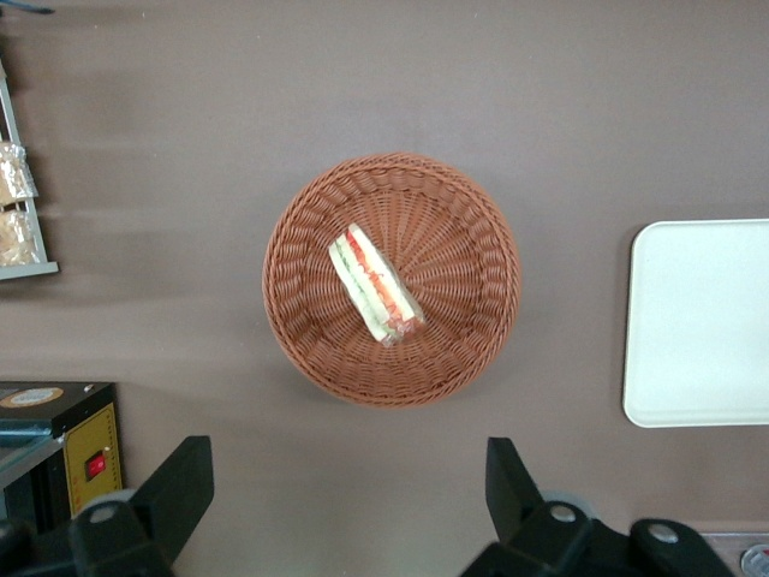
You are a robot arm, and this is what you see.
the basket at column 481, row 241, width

about 0.292 metres

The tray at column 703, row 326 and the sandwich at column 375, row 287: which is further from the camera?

the tray

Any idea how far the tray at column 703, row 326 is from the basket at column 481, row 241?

about 0.310 metres

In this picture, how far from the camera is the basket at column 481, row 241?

about 0.545 metres

